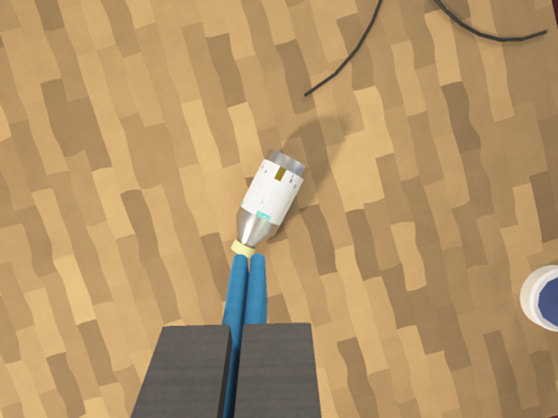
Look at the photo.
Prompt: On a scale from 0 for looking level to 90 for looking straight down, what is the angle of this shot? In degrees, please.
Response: 86 deg

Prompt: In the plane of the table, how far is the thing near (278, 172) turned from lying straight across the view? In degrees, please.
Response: 63 deg

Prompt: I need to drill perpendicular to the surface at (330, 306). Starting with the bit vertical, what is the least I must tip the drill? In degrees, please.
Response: 0 deg

